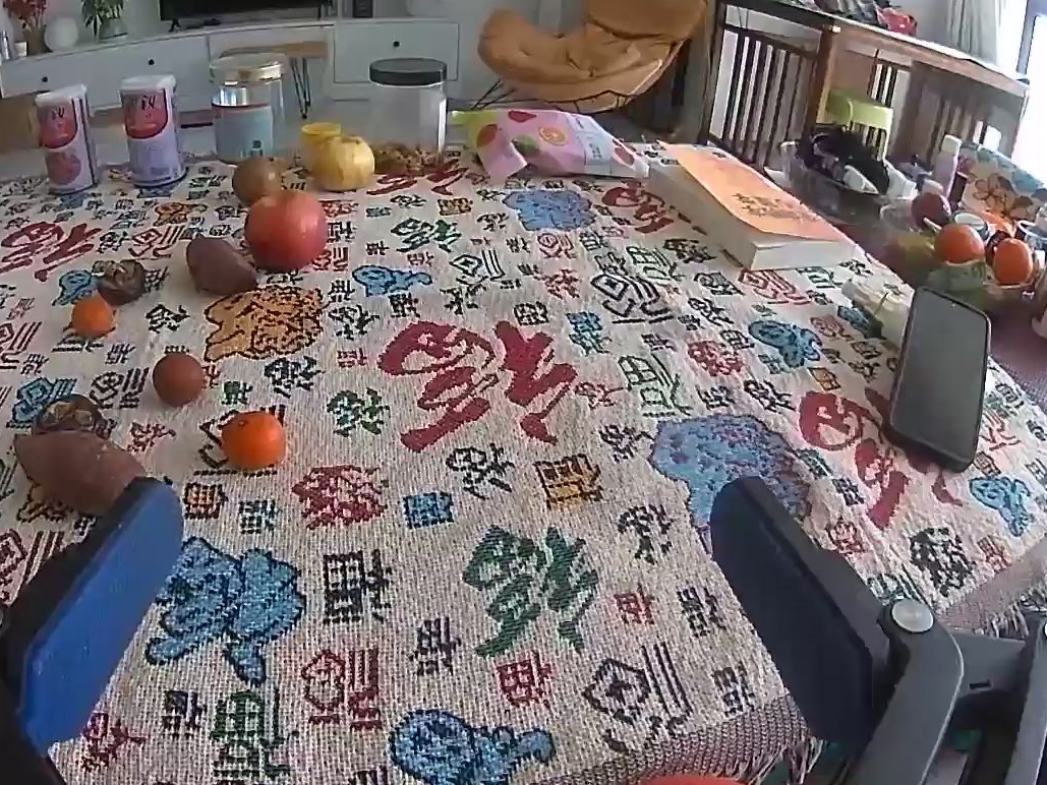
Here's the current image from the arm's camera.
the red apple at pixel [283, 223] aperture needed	2.6 in.
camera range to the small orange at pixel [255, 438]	12.1 in.
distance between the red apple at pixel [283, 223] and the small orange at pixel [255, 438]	8.2 in.
